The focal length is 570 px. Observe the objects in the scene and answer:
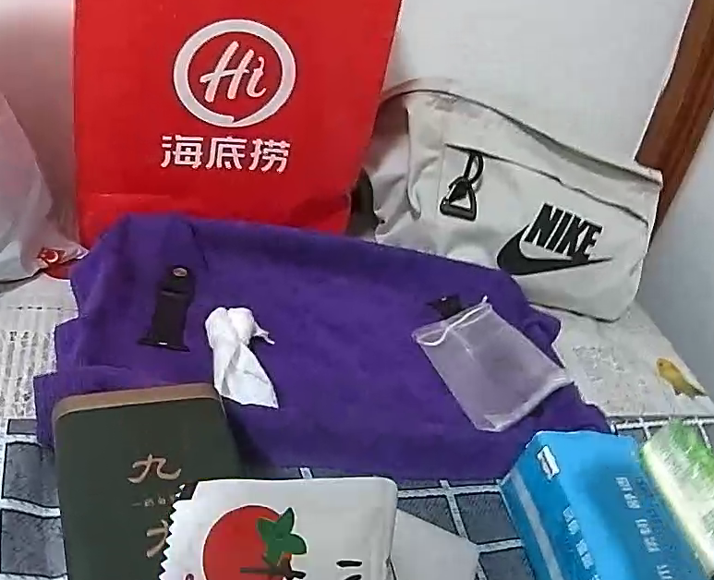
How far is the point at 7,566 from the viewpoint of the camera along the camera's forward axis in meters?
0.196

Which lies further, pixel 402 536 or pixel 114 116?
pixel 114 116

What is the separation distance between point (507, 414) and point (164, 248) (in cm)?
27.6

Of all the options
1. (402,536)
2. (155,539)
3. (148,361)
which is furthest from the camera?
(148,361)

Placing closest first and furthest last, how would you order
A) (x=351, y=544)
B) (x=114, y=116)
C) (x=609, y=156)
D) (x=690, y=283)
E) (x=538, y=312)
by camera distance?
(x=351, y=544)
(x=114, y=116)
(x=538, y=312)
(x=609, y=156)
(x=690, y=283)

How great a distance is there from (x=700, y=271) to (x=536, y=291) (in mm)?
361

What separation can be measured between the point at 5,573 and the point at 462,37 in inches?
24.16

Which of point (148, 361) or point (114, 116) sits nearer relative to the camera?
point (148, 361)

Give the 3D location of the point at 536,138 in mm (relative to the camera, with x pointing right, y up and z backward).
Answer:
(171, 151, -514)

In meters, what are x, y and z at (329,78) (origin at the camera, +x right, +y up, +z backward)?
(-0.015, 0.162, -0.411)

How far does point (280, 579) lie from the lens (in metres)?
0.100

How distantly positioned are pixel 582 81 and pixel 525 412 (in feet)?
1.593

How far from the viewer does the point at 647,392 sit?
50.1 centimetres

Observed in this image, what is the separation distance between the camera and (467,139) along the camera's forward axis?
19.47 inches

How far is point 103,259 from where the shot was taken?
1.186 feet

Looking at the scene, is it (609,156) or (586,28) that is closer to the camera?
(609,156)

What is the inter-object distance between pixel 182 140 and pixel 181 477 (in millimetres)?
279

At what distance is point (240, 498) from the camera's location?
11.4 cm

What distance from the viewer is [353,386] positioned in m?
0.369

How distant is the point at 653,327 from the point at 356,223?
1.264ft

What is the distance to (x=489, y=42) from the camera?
22.92 inches

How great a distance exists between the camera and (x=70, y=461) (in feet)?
0.657

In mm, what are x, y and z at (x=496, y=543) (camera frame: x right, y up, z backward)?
(86, -142, -303)
